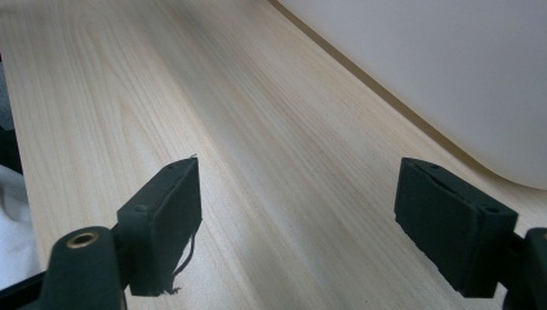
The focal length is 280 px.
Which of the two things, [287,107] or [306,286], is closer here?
[306,286]

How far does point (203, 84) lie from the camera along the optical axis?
181mm

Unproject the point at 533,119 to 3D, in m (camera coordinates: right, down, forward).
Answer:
(0.088, -0.012, 0.094)

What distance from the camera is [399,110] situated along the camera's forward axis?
0.507 ft

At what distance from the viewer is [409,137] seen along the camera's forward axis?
146mm

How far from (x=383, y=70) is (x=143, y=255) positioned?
0.13 meters

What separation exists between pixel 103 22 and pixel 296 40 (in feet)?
0.53

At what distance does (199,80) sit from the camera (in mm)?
183

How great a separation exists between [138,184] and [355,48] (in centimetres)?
13.9

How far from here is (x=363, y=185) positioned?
0.449 ft

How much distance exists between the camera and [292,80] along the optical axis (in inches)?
6.84

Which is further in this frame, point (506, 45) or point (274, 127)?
point (274, 127)

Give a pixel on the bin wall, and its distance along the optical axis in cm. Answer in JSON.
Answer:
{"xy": [452, 71], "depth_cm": 10.9}

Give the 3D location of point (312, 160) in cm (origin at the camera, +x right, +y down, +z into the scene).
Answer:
(2.1, 0.3, 14.6)

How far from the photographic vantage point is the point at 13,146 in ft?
0.85

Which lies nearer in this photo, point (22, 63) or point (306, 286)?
point (306, 286)

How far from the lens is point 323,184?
0.14 metres

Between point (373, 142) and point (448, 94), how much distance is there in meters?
0.04
